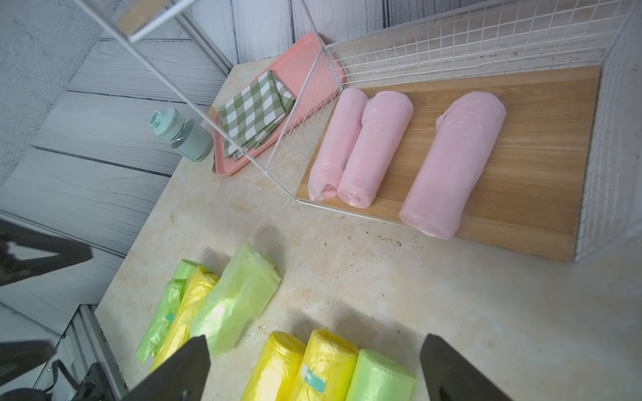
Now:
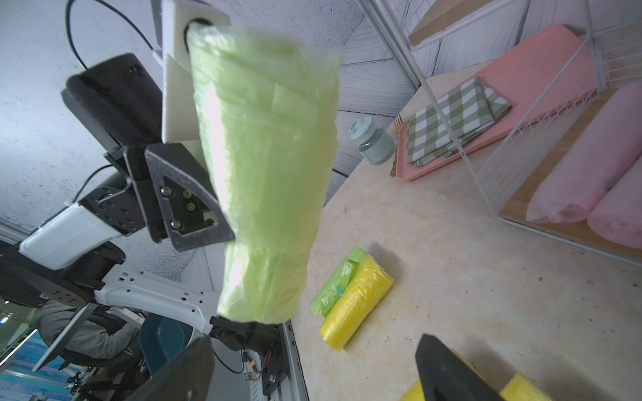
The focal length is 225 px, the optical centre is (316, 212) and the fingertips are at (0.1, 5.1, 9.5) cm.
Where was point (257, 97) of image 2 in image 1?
out of view
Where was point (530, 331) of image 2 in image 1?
[324, 288]
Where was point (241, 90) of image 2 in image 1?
out of view
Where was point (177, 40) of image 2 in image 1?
out of view
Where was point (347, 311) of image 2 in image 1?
[178, 338]
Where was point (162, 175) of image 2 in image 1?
out of view
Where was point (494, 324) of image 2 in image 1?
[303, 292]
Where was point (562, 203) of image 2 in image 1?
[322, 183]
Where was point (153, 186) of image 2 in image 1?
out of view
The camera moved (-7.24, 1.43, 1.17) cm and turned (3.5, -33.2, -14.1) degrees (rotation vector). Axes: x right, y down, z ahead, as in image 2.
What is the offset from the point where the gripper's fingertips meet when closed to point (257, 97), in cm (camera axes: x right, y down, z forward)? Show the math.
Same point in image 1: out of view, so can't triangulate
Depth ~ 8.1 cm
Right of the camera ~ -2.1 cm
Down from the camera ~ -3.8 cm
Offset = (right, down, depth) - fingertips = (-2.1, -3.8, 8.1) - (0.1, 5.1, 9.5) = (-2.2, -8.9, -1.4) cm
Between the fingers? no
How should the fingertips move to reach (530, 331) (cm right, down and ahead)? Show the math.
Same point in image 1: (324, 288)
Lens distortion: small
Corrected for the turn = (324, 288) rotated by (-3.5, 33.2, 14.1) degrees = (448, 338)
Parallax in x = 448 - 530 = -82 px
Pixels from centre = 448 - 316 = 132 px
Depth = (focal length * move right - pixels from centre * move ahead) / parallax = (225 * (-7.24) - 132 * 1.17) / (-82) = (-1629 - 154.44) / (-82) = -1783.44 / (-82) = 21.7 cm
Right of the camera ~ 20.7 cm
Down from the camera ~ 10.7 cm
Offset = (right, down, depth) - fingertips = (20.7, 10.7, 21.7) - (0.1, 5.1, 9.5) = (20.6, 5.6, 12.2) cm
Between the fingers? no
